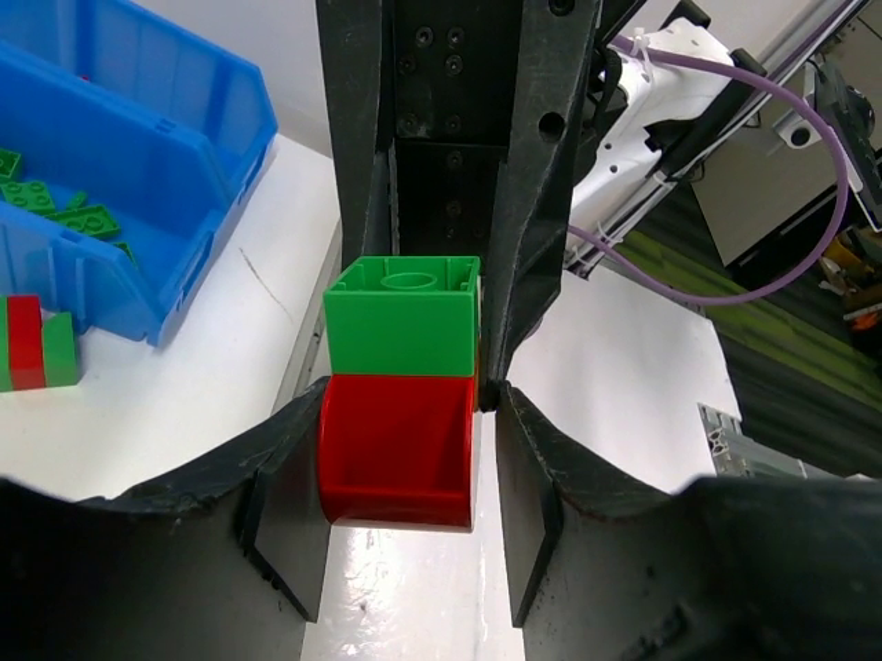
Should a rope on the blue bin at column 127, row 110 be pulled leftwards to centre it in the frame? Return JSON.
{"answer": "no"}
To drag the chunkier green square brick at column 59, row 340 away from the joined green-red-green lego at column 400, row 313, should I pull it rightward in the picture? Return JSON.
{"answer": "no"}
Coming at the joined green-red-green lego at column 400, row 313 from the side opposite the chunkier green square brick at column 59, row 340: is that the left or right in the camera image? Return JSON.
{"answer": "right"}
